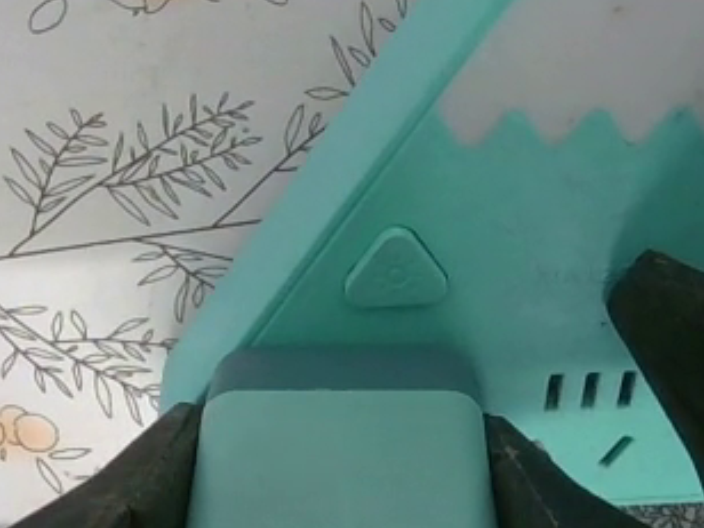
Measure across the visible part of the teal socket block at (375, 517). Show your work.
True size ≈ 3.9 cm
Endpoints: (188, 517), (492, 517)
Apparent size = 492 - 188 = 304 px
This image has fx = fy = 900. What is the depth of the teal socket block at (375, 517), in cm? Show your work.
Depth = focal length · true size / apparent size = 900 · 3.9 / 304 = 11.5 cm
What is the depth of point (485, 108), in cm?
12.3
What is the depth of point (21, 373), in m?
0.184
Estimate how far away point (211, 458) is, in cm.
12.1
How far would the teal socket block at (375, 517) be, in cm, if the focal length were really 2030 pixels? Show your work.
Depth = focal length · true size / apparent size = 2030 · 3.9 / 304 = 26.0 cm
